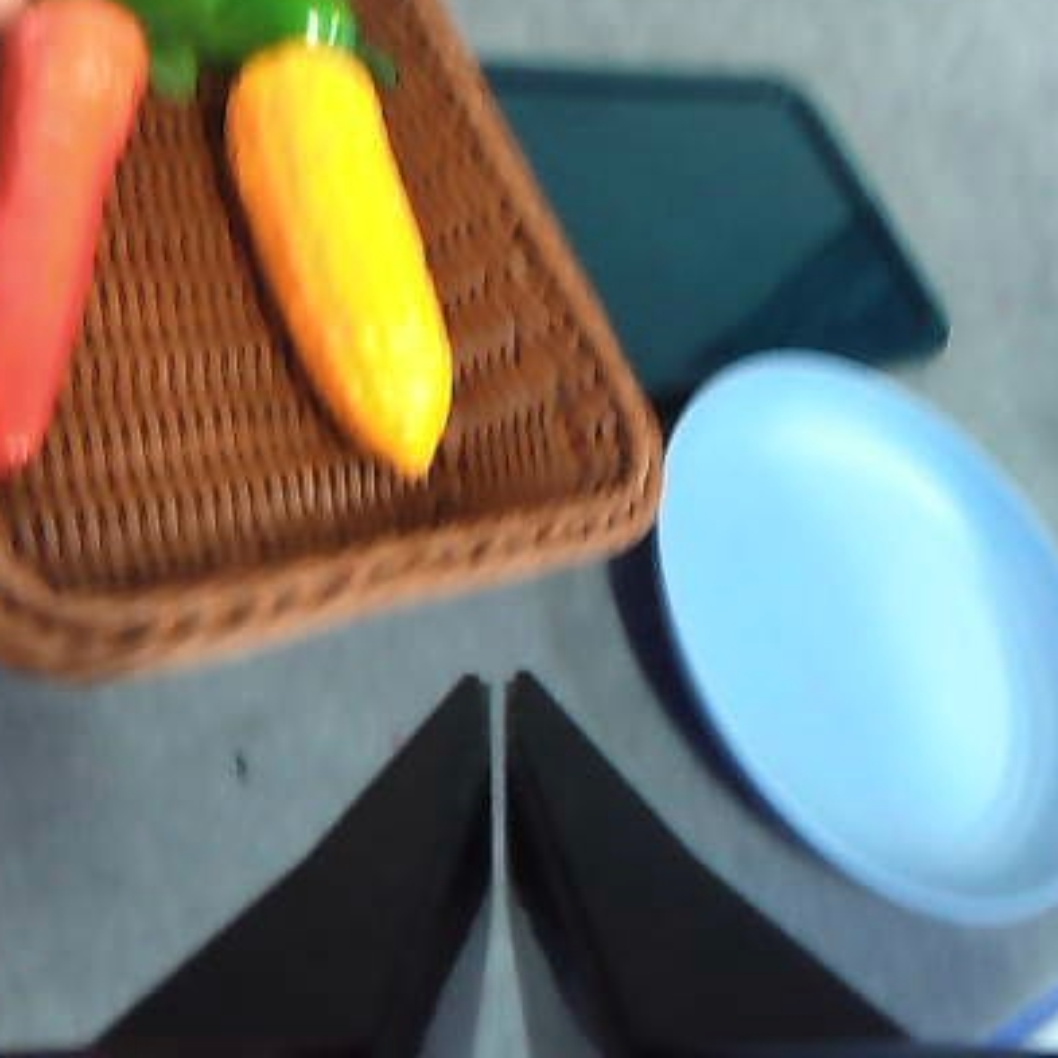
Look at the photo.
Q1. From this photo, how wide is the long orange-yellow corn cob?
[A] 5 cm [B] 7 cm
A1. A

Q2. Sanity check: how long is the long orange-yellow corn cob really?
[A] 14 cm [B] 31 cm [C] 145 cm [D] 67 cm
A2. A

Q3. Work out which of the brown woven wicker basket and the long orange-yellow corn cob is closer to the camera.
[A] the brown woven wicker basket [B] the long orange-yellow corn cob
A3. A

